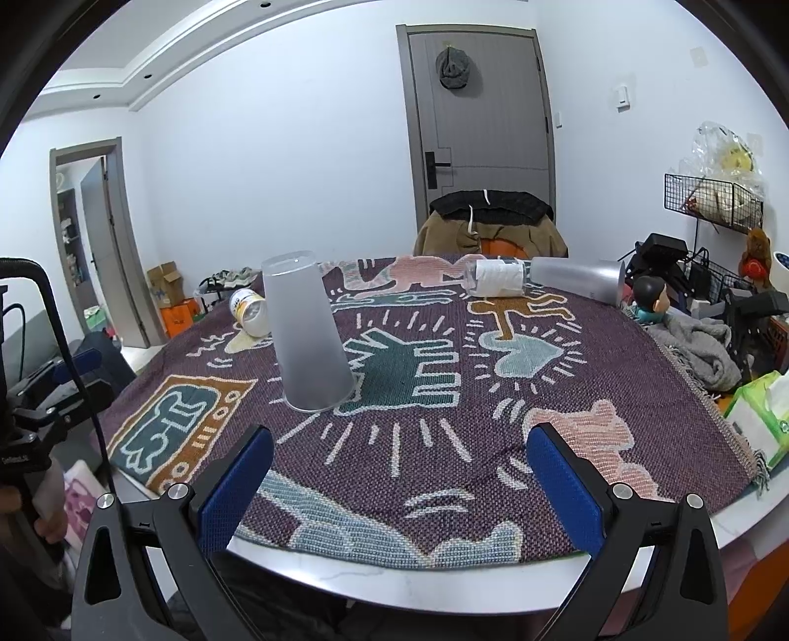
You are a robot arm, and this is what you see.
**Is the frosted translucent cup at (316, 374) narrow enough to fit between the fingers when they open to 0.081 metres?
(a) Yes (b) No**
a

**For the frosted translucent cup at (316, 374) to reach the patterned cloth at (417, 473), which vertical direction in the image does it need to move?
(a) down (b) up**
a

